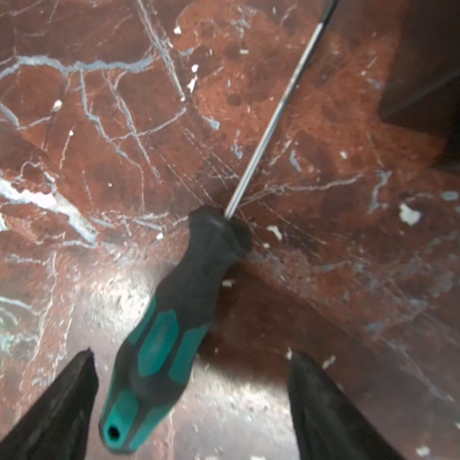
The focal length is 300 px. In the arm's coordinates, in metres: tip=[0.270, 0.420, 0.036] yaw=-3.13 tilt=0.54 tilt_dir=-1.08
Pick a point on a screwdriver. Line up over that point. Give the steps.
Screwdriver: pixel (174, 318)
Where the gripper would land: (187, 361)
Gap right in the image ≈ -0.005 m
Gap up in the image ≈ 0.012 m
Image right, in the arm's axes = (cos(yaw), sin(yaw)) = (cos(-3.13), sin(-3.13)) = (-1.000, -0.012)
Image up, in the arm's axes = (-sin(yaw), cos(yaw)) = (0.012, -1.000)
Move = gap right * image right + gap up * image up = -0.005 * (-1.000, -0.012) + 0.012 * (0.012, -1.000) = (0.005, -0.012) m
Goal = tip + move = (0.270, 0.420) + (0.005, -0.012) = (0.275, 0.408) m
Length of the move = sqrt(0.005^2 + (-0.012)^2) = 0.013 m
Lined up already (within 0.02 m)? 0.013 < 0.02, so yes
